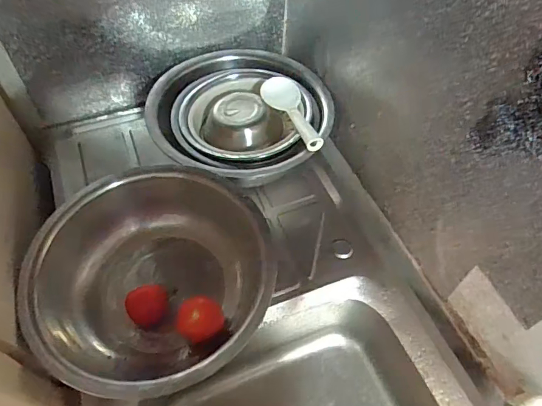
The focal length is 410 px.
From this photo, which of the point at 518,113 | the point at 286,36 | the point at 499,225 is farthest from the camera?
the point at 286,36

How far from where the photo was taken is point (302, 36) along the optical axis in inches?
32.99

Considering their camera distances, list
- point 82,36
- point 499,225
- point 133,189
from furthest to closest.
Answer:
point 82,36, point 133,189, point 499,225

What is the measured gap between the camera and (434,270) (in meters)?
0.643

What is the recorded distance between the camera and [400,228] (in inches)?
27.32

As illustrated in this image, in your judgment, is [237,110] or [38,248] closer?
[38,248]

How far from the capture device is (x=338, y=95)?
770 millimetres

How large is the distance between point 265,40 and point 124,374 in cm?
70.7

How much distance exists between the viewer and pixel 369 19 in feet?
1.972

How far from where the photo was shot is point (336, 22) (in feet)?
2.248

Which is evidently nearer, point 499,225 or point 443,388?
point 499,225

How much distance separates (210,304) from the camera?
0.584 metres

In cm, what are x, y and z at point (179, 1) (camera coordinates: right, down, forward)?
(-17.0, -37.4, 76.3)

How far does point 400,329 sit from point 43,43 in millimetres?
775

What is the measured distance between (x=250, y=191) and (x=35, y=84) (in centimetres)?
45.2

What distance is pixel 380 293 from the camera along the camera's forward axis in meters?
0.667

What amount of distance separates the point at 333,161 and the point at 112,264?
451 mm

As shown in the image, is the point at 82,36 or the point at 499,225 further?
the point at 82,36

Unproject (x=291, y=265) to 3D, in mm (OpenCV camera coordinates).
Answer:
(35, 107, 697)

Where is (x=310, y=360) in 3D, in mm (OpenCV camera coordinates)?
(73, 289, 754)

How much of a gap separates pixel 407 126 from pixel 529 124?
22.7cm

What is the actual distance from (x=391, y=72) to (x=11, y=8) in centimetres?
61.3

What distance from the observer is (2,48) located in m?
0.706
